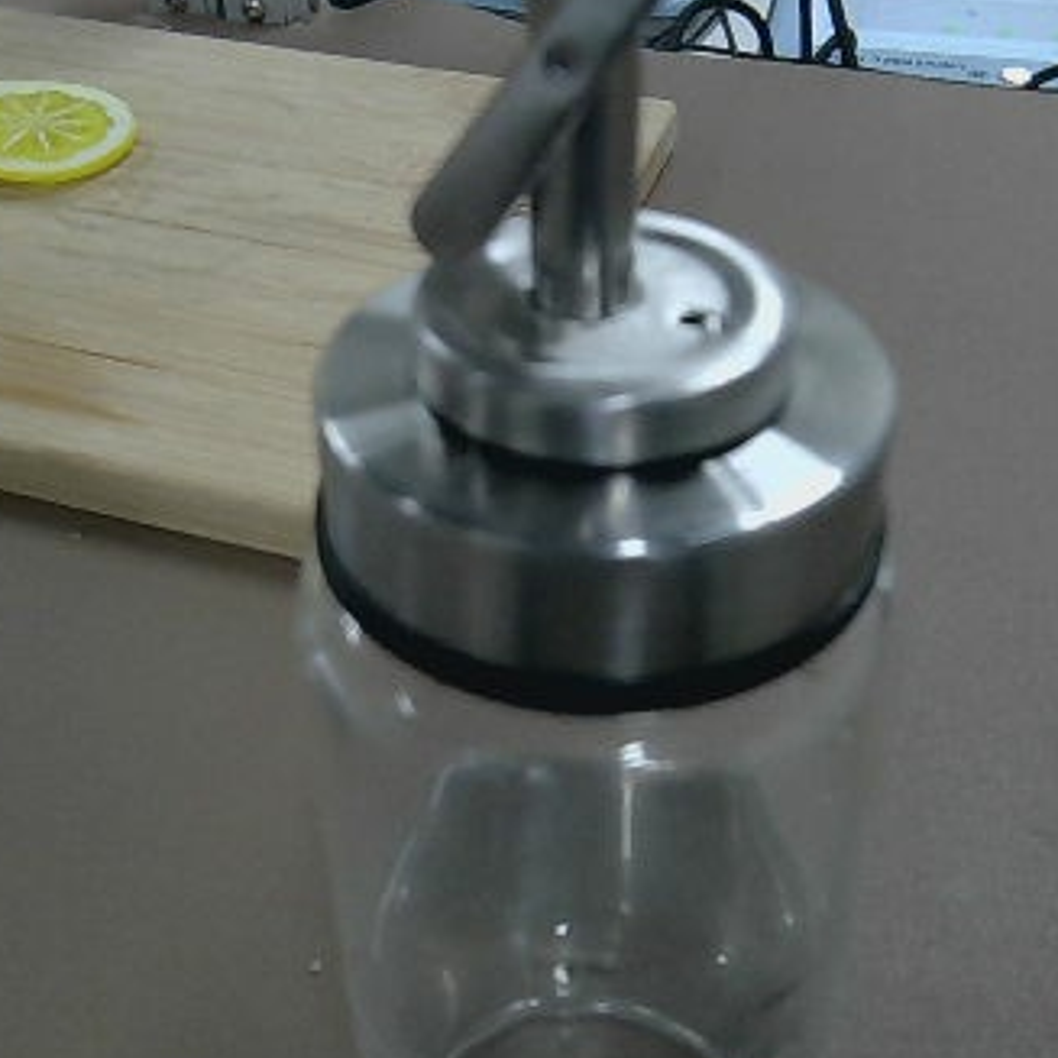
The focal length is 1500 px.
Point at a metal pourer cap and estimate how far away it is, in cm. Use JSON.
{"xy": [603, 435], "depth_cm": 11.5}
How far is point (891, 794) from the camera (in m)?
0.305
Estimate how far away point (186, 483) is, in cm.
35.7
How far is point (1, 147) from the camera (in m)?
0.463
